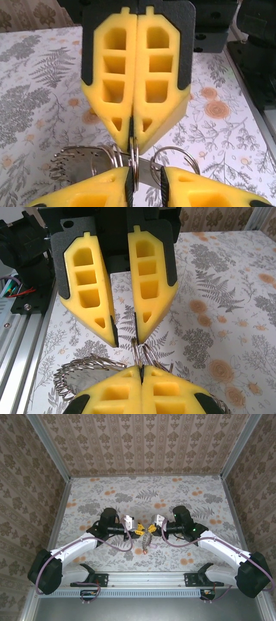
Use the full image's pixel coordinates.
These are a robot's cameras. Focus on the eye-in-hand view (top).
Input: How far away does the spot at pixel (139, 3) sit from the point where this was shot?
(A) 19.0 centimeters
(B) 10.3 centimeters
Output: B
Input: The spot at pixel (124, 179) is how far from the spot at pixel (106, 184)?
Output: 0.6 centimeters
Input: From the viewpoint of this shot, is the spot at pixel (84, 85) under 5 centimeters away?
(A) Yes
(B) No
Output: B
